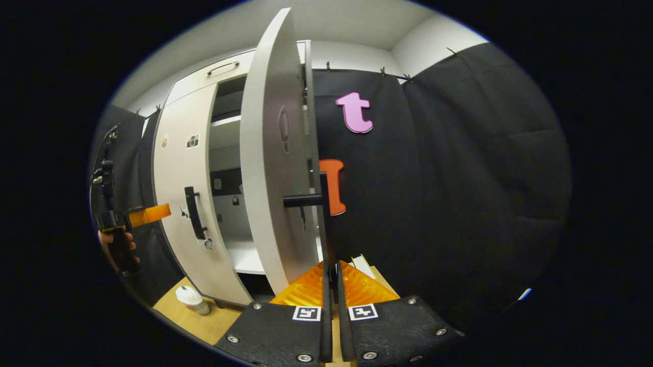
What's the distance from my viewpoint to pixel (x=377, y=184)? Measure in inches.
29.5 in

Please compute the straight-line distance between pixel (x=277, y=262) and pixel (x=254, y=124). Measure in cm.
10.6 cm

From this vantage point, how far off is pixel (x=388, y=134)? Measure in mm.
750 mm

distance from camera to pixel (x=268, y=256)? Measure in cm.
9.8 cm

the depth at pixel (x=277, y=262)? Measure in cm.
9.9 cm

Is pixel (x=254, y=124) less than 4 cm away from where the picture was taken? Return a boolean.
false

